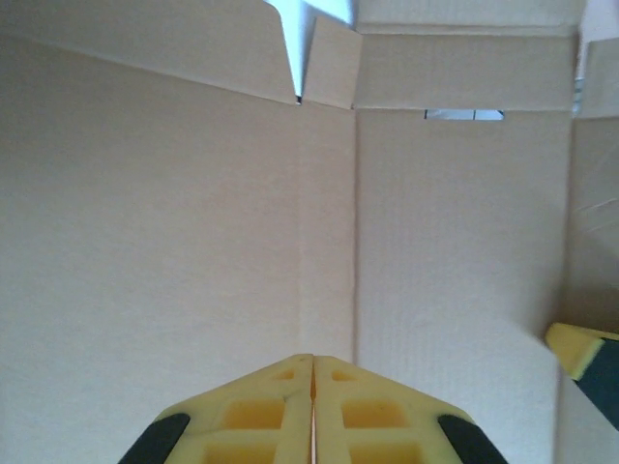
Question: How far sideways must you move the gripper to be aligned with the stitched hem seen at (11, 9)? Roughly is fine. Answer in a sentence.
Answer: I can't find the stitched hem in this picture.

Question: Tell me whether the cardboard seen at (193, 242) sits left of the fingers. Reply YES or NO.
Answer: YES

